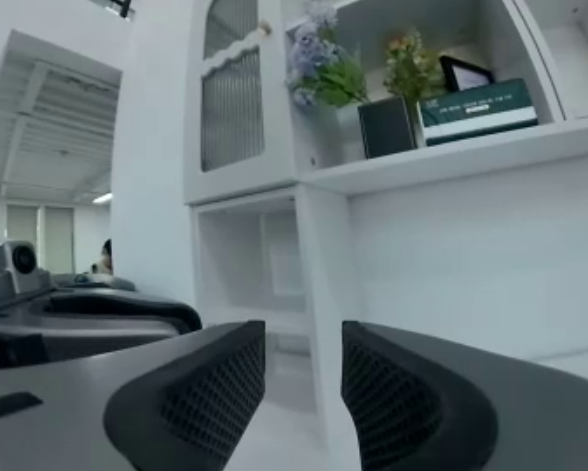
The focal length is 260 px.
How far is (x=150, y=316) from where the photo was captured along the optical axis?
163 mm

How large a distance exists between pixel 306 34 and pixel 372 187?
1.077ft

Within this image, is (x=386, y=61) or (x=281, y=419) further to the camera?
(x=281, y=419)

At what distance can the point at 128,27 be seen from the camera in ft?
4.47

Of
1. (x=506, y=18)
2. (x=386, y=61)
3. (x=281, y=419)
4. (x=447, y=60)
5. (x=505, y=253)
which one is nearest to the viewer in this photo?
(x=506, y=18)

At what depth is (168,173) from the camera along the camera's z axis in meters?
1.01

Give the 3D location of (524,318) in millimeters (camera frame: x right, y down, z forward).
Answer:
(474, 195, 441)

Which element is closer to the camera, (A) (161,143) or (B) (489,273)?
(B) (489,273)

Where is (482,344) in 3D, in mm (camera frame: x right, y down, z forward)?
(402, 254, 490)

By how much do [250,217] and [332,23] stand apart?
0.51 metres

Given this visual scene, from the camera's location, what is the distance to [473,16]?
353 millimetres

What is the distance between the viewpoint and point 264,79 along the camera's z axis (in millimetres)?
442

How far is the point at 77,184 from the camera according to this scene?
4184 mm

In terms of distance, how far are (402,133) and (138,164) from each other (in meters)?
1.24

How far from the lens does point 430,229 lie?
0.54m

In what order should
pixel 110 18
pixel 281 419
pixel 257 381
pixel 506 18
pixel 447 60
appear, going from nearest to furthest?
pixel 257 381 < pixel 506 18 < pixel 447 60 < pixel 281 419 < pixel 110 18

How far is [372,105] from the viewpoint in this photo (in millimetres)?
412

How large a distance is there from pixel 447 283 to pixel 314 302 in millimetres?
310

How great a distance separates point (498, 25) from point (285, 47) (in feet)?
1.30

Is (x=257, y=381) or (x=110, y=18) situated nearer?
(x=257, y=381)

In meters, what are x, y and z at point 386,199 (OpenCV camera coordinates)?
(0.214, -0.079, 0.584)

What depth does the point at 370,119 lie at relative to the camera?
41.6 centimetres

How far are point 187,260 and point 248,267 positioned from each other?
37.5cm
